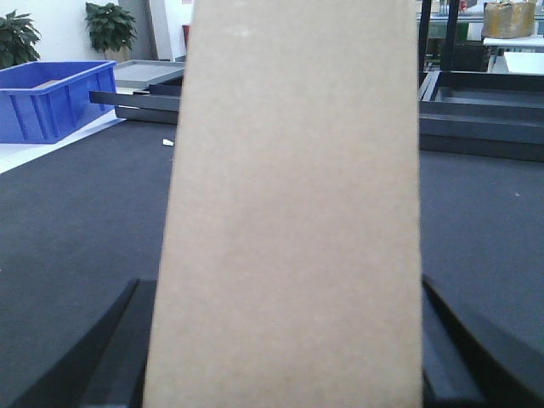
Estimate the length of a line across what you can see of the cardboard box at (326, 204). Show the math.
Real size ≈ 4.9 cm
Opposite edges: (168, 204), (419, 204)
Apparent size = 419 - 168 = 251 px
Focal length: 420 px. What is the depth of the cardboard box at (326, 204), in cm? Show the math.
Distance = focal length · real size / apparent size = 420 · 4.9 / 251 = 8.2 cm
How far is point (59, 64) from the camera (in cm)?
141.5
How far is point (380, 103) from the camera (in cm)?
8.4
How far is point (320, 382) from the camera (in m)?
0.078
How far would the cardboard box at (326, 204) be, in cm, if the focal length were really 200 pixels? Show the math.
Distance = focal length · real size / apparent size = 200 · 4.9 / 251 = 3.9 cm
